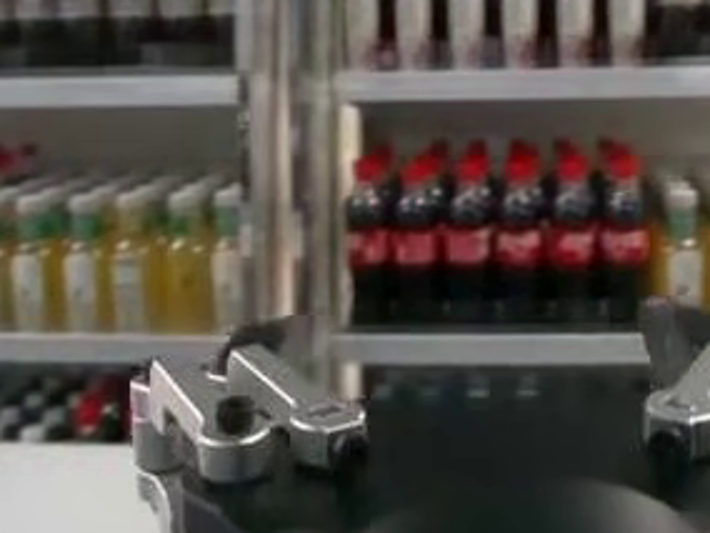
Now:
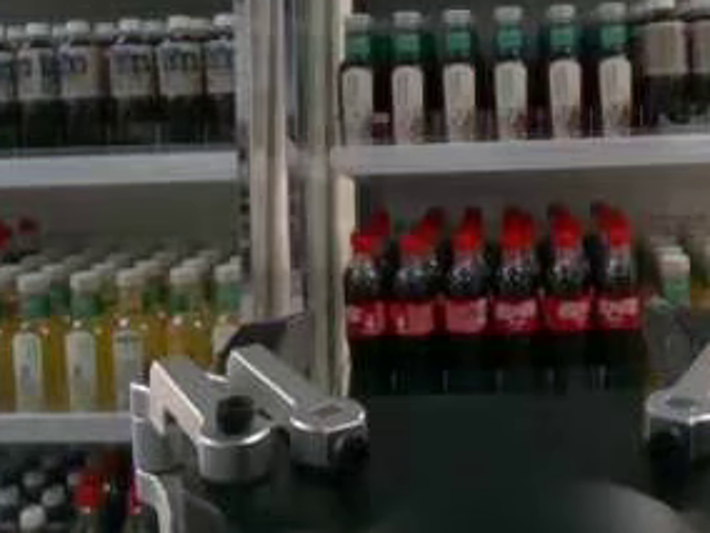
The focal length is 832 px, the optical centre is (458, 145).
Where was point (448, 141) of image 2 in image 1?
[454, 68]
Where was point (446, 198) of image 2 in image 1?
[451, 125]
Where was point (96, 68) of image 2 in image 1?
out of view
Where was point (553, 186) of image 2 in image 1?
[562, 114]
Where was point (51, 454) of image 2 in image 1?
[52, 375]
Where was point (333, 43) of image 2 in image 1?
out of view
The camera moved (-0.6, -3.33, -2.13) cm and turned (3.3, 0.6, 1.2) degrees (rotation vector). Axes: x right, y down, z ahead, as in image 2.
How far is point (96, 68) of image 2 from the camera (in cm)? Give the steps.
Match in image 1: out of view, so can't triangulate
Estimated depth ≈ 123.9 cm
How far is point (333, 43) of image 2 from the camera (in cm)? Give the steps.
Match in image 1: out of view, so can't triangulate
Estimated depth ≈ 122.9 cm
